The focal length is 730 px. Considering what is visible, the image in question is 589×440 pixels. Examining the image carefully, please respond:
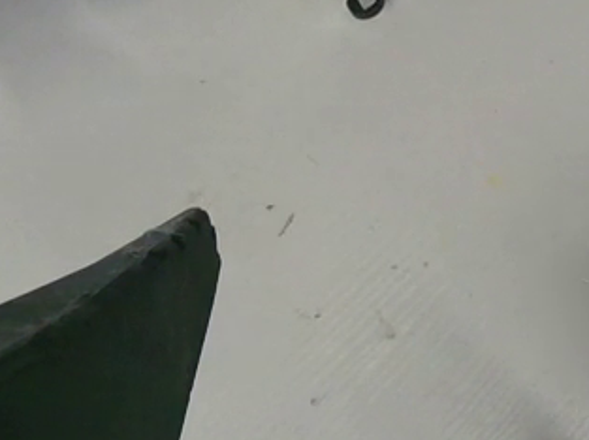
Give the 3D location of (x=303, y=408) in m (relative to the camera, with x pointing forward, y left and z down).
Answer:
(0.379, -0.006, 0.093)

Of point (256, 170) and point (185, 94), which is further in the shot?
point (185, 94)

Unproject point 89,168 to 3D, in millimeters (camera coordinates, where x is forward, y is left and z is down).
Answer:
(502, 131, -35)

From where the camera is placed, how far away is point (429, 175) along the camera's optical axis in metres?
0.392

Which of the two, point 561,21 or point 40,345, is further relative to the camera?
point 561,21

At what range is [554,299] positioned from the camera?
0.340m

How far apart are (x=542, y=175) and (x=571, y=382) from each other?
4.07 inches

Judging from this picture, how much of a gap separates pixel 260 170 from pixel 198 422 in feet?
0.465

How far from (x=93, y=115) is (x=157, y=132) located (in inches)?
2.30

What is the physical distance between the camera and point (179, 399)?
136 millimetres

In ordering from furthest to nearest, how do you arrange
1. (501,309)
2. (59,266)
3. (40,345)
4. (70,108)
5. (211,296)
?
1. (70,108)
2. (59,266)
3. (501,309)
4. (211,296)
5. (40,345)

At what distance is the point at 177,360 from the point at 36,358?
0.048m

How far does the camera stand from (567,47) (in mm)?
381

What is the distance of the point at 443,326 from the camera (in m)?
0.361

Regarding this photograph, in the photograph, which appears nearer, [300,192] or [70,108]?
[300,192]

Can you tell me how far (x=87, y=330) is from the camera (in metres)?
0.098

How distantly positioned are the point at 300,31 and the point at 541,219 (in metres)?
0.204

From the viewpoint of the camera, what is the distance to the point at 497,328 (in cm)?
34.8

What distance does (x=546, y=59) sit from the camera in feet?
1.262

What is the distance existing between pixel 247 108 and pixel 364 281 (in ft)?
0.467

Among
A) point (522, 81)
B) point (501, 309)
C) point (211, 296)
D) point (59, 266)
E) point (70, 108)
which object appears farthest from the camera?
point (70, 108)

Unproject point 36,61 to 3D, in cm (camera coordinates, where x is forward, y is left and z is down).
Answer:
(56.4, 18.7, -11.8)

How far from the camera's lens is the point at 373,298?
0.382 metres
